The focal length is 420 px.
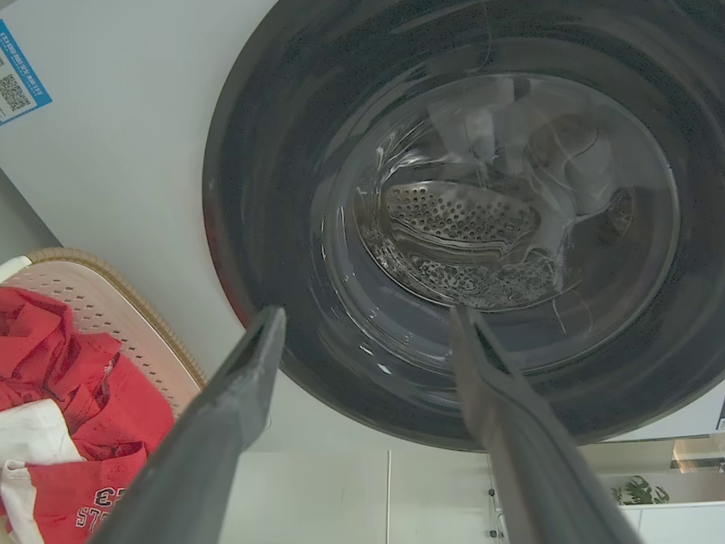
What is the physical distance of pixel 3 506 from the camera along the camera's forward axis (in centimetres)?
35.1

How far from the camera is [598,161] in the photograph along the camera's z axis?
32.0 cm

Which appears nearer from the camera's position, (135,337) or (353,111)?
(353,111)

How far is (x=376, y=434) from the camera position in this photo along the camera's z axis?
531mm

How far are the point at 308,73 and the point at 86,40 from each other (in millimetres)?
179

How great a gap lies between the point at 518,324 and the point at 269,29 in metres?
0.34

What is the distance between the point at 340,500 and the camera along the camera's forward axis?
99.5cm

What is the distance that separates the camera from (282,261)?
38.2 centimetres

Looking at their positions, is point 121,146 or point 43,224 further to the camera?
point 43,224

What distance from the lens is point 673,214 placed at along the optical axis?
30.9 cm

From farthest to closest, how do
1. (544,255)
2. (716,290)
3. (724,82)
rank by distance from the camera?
(544,255), (716,290), (724,82)

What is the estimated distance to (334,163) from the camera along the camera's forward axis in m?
0.35

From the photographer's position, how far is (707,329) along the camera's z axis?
33.4 cm

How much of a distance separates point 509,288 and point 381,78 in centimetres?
23.1

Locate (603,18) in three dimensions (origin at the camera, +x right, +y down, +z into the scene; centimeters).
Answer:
(14.0, -14.7, 25.0)

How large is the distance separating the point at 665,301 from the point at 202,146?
40.3 cm

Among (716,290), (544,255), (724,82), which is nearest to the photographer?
(724,82)

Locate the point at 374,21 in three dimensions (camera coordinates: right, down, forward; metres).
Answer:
(0.008, -0.155, 0.271)

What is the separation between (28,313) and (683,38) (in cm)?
52.0

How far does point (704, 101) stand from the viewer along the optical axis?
25.9 centimetres

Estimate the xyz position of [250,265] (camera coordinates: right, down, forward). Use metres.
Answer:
(-0.099, -0.006, 0.377)

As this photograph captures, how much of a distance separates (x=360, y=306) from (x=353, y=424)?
0.19 m

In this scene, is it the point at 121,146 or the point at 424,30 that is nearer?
the point at 424,30
